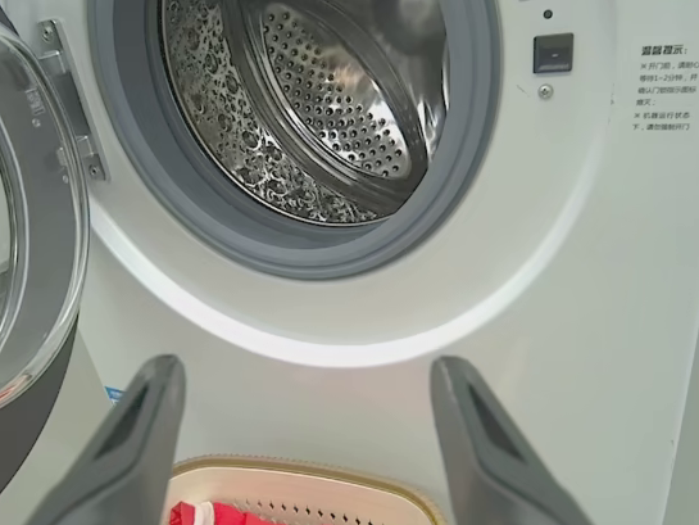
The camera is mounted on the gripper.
Any idea how far the spot at pixel x=226, y=339 is from the grey rubber seal near x=130, y=114, in centimetres? -> Roughly 20.1 cm.
what is distance of the grey rubber seal near x=130, y=114 to the camera
In centimetres, please. -> Its depth is about 47.0 cm.
Guess how far the spot at pixel x=509, y=295 is from the lens. In centimetres, please. -> Around 41.8 cm.
between the spot at pixel x=611, y=279 and the spot at pixel x=226, y=339 which is further from camera -> The spot at pixel x=226, y=339 is further.
In three-dimensional space, how far apart are the spot at pixel x=663, y=417 and the spot at pixel x=31, y=87, in centimetres? -> Approximately 43.9 cm.
How far into the scene is the spot at pixel x=689, y=479, counting from the camera, in centimetres? -> Roughly 61.1 cm.
Between the spot at pixel x=31, y=87 and the spot at pixel x=266, y=357, which is at greater depth? -> The spot at pixel x=266, y=357, it's more distant.
